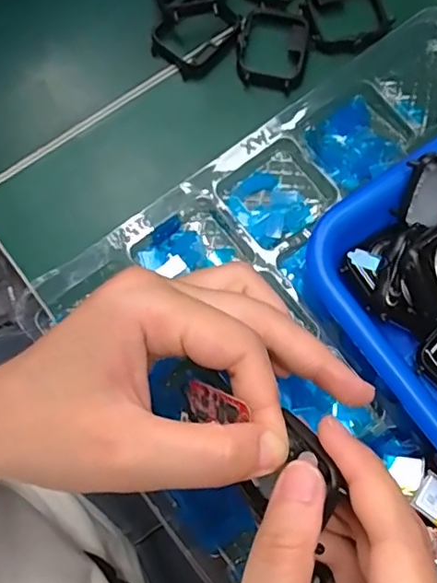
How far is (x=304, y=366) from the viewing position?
7.61 inches

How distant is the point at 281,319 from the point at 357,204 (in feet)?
0.26

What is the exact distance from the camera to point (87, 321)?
0.576ft

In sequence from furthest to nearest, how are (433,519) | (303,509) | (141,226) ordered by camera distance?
(141,226), (433,519), (303,509)

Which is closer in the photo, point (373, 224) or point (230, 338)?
point (230, 338)

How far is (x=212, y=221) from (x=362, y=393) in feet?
0.43

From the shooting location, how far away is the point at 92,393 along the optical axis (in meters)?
0.17

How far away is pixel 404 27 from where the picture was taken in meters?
0.30

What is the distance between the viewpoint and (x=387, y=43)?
301 mm

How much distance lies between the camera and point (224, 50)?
0.31 meters

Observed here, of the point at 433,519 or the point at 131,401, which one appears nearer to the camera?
the point at 131,401

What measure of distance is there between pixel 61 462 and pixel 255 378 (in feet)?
0.21

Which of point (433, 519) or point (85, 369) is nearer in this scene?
point (85, 369)

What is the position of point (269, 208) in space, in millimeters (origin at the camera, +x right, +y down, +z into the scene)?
(27, -43, 288)

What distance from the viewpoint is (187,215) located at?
285 millimetres

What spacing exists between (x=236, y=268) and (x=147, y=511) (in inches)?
10.08

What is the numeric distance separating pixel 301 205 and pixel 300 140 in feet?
0.12

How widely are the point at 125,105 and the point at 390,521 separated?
250mm

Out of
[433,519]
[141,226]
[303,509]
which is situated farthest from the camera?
[141,226]

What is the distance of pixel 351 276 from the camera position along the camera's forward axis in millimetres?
248

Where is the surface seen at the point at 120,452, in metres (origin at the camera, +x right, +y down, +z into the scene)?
(-0.028, 0.046, 0.156)

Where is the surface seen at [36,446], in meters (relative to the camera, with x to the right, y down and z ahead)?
(-0.055, 0.047, 0.168)

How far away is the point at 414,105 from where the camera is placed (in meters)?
0.30
